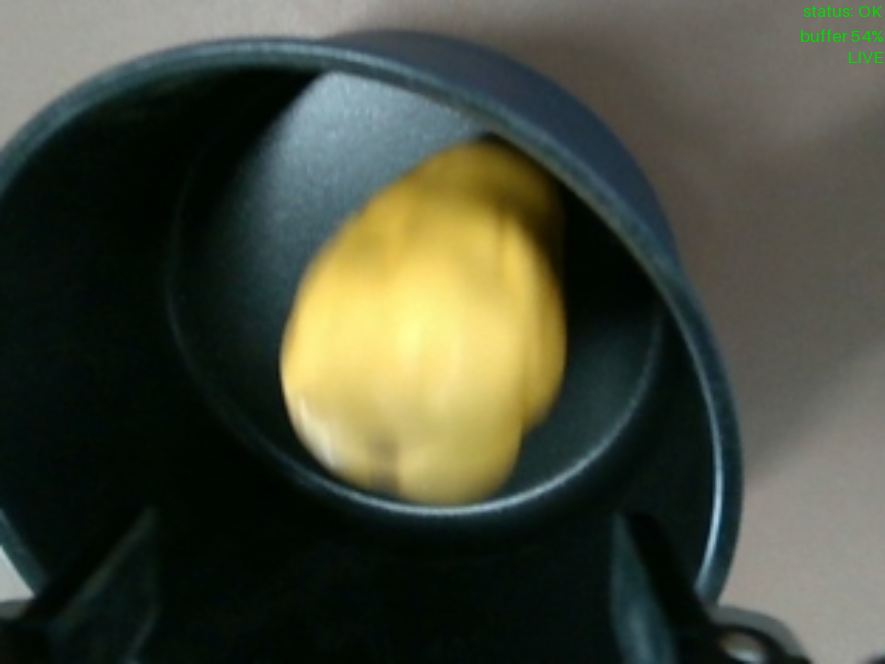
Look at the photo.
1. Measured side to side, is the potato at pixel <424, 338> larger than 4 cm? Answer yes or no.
Yes
